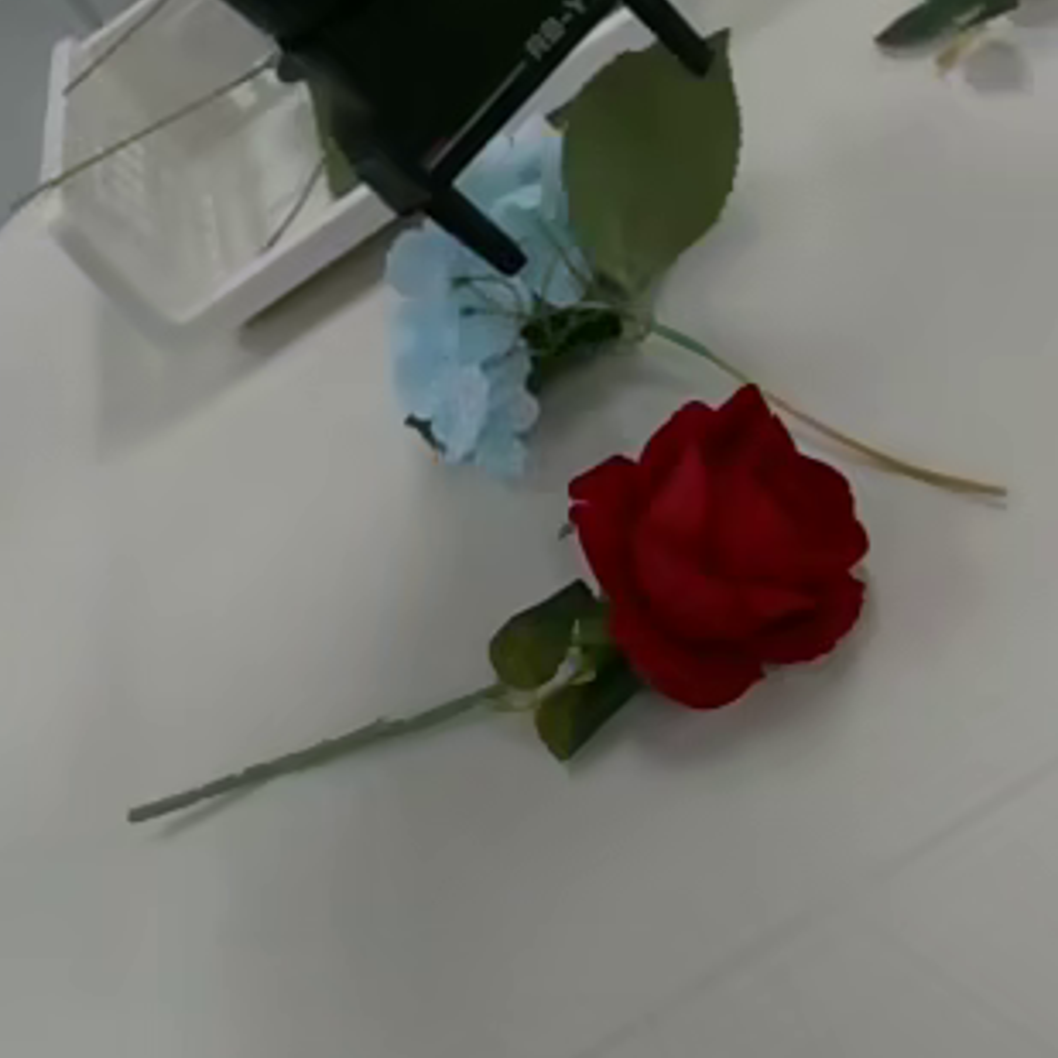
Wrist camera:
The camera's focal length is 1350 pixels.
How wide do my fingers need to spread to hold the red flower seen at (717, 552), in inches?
The red flower seen at (717, 552): about 3.4in.
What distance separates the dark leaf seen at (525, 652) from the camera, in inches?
I'd estimate 17.8in.
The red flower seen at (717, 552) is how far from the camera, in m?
Roughly 0.406m from the viewpoint.
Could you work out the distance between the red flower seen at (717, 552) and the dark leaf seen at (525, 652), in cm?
Looks like 8.4cm.
